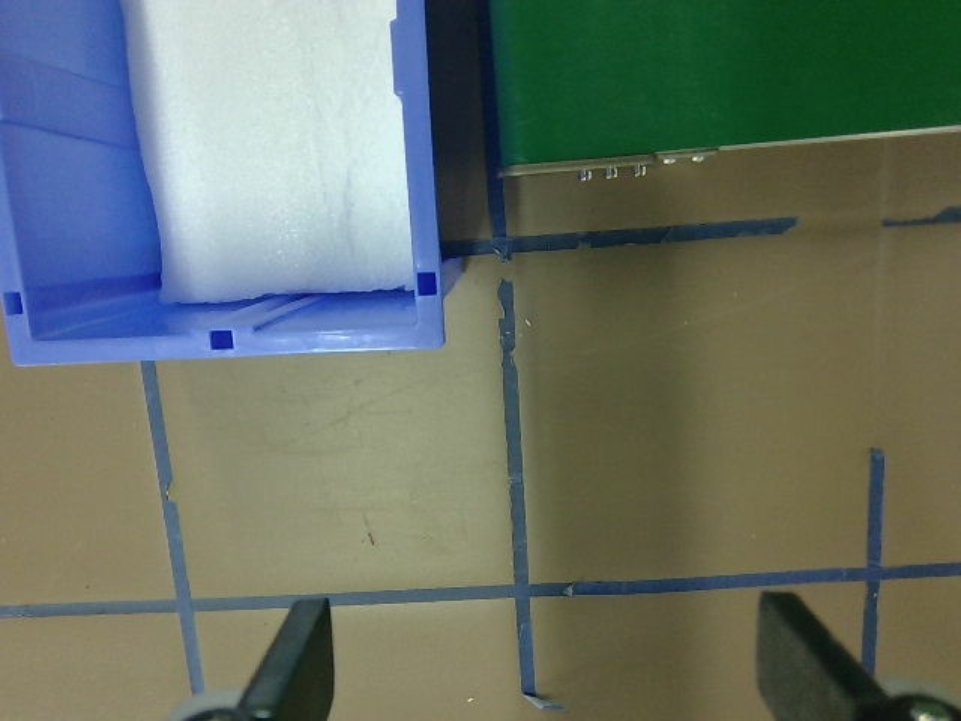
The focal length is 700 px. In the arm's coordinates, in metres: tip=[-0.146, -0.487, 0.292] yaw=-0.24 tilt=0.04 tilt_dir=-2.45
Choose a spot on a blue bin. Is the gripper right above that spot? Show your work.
Blue bin: at (78, 224)
Going straight down, the gripper lands at: (517, 383)
Error right in the image ≈ -0.223 m
Error up in the image ≈ 0.104 m
Image right, in the arm's axes = (cos(yaw), sin(yaw)) = (cos(-0.24), sin(-0.24)) = (0.971, -0.238)
Image up, in the arm's axes = (-sin(yaw), cos(yaw)) = (0.238, 0.971)
Move = error right × image right + error up × image up = -0.223 × (0.971, -0.238) + 0.104 × (0.238, 0.971) = (-0.192, 0.154) m
Target = tip + move = (-0.146, -0.487) + (-0.192, 0.154) = (-0.338, -0.333) m
Distance to move = √((-0.192)² + 0.154²) = 0.246 m
Lined up (within 0.02 m)? 0.246 ≥ 0.02, so no
